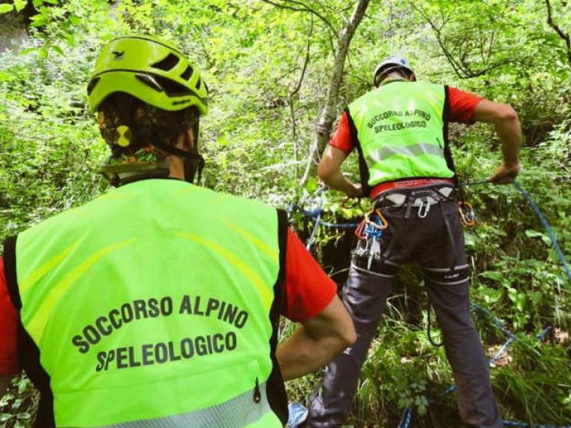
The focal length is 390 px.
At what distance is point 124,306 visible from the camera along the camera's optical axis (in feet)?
3.00

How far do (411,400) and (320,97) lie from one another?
5.41 metres

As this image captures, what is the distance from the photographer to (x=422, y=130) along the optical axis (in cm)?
270

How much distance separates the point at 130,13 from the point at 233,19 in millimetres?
2383

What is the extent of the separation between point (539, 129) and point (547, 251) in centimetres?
432

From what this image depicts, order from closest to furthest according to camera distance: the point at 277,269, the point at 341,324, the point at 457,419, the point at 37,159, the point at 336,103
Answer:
the point at 277,269 → the point at 341,324 → the point at 457,419 → the point at 336,103 → the point at 37,159

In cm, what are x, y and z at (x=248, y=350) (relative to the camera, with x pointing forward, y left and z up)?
(102, 10, -36)

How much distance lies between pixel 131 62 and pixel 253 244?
0.81 meters

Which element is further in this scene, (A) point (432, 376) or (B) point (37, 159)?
(B) point (37, 159)

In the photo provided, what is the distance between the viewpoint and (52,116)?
6.66m

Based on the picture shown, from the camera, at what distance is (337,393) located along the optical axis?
2.60 metres

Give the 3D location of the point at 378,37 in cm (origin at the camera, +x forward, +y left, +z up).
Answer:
(789, -191, 360)

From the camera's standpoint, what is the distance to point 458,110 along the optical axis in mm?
2788

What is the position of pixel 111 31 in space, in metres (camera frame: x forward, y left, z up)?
(6.37, 2.86, 3.01)

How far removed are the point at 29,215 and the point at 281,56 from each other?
408 centimetres

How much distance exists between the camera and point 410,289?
3.90 m

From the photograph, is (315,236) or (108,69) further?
(315,236)

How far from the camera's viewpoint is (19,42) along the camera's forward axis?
14924 mm

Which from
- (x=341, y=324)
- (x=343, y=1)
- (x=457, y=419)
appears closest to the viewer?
(x=341, y=324)

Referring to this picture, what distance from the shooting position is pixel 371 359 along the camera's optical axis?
3.20 metres

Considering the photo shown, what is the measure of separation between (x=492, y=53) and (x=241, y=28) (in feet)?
12.6

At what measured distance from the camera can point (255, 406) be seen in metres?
1.03

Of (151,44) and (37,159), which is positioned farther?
(37,159)
